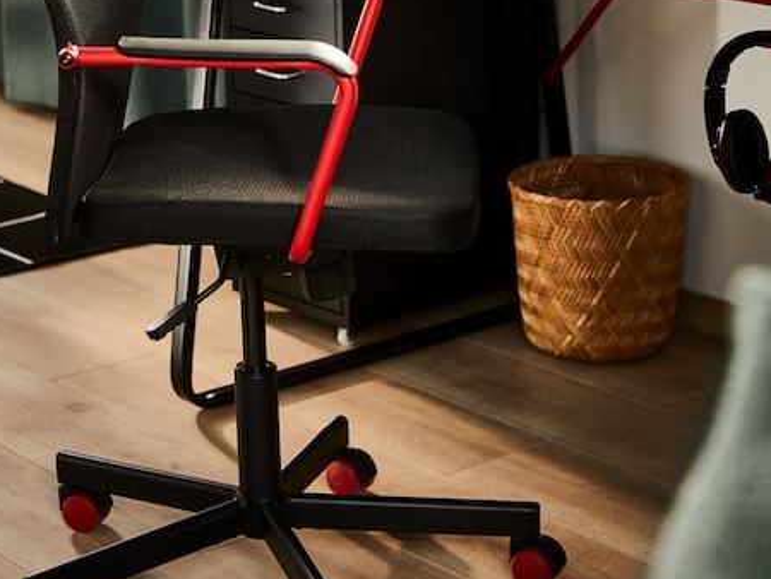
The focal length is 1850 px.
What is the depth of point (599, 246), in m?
2.730
